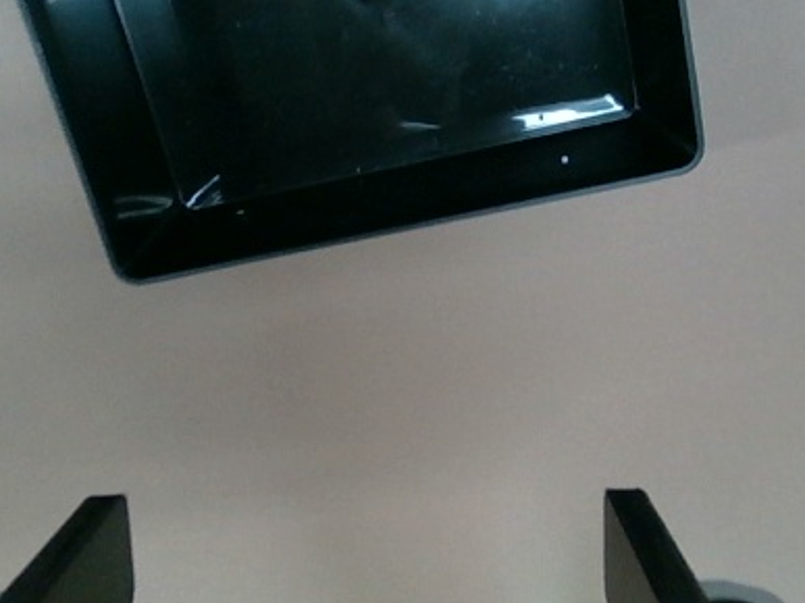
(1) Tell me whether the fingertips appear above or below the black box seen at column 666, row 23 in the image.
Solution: Below.
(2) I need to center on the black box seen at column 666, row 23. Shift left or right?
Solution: Right.
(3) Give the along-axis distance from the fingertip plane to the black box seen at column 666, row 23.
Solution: About 27 centimetres.
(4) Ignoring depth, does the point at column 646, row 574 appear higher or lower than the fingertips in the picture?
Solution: Lower.
